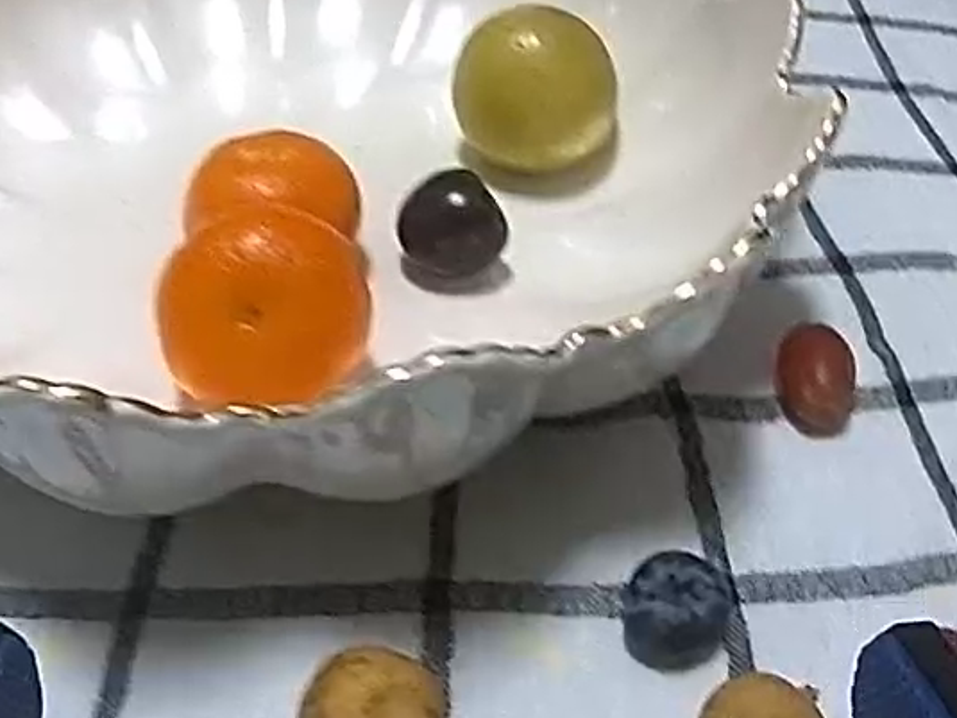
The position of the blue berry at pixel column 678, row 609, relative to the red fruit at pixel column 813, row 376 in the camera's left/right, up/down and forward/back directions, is 4.2 cm left, 4.1 cm down and 4.7 cm back.
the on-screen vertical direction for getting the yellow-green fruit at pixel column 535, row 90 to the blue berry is down
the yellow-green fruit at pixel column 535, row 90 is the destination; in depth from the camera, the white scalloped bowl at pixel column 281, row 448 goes farther
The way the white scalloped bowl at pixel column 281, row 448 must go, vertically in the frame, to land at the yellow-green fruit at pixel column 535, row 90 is up.
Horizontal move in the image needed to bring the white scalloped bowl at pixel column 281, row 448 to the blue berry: right.
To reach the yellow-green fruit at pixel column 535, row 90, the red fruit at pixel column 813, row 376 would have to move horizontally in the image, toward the left.
